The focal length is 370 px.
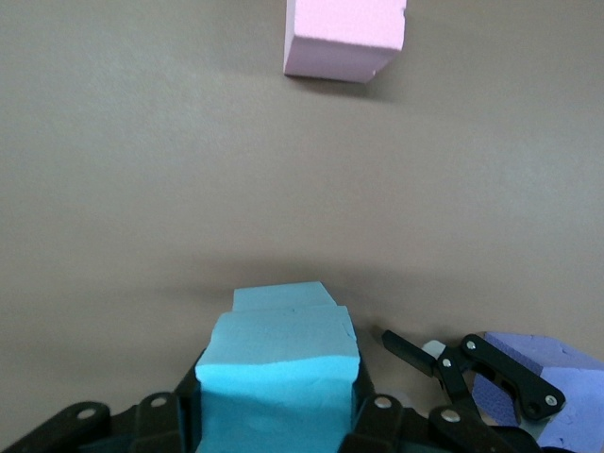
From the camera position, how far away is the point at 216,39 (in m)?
0.243

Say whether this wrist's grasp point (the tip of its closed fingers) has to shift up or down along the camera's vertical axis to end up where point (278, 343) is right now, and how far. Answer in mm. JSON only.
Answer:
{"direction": "up", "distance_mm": 18}

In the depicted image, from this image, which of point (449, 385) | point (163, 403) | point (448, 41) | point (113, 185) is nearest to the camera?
point (163, 403)

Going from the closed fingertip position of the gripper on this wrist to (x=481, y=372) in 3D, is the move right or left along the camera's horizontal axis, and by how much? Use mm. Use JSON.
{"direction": "right", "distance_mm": 126}

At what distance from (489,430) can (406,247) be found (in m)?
0.187

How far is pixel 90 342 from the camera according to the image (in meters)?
0.253

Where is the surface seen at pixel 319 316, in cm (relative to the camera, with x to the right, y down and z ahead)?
(0.7, 3.9, 16.6)

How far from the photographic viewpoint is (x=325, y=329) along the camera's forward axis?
15.1 cm

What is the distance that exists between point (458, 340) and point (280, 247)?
0.165 m

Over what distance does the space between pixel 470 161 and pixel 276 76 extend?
158mm

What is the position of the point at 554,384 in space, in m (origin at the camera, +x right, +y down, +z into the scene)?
(0.163, 0.101, 0.237)

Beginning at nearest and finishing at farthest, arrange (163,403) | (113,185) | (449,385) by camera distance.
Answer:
(163,403) < (449,385) < (113,185)

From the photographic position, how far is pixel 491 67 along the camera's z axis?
0.897 ft

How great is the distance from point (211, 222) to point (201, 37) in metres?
0.124

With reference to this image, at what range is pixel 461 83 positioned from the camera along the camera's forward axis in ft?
0.890

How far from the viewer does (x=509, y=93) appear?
0.278 metres

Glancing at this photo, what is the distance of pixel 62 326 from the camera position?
0.249 m

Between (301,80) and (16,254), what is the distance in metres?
0.224

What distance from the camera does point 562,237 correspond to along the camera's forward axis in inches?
11.79

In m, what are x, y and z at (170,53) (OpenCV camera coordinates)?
(-0.089, -0.117, 0.240)

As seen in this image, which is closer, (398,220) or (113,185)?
(113,185)

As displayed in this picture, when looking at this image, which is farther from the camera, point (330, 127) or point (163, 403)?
point (330, 127)

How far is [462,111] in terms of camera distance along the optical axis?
0.274 m

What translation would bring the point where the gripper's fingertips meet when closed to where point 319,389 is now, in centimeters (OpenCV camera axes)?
(1.5, -0.6, -3.6)

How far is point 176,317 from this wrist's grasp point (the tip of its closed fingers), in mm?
126

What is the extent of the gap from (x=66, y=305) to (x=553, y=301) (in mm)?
377

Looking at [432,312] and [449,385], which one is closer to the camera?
[449,385]
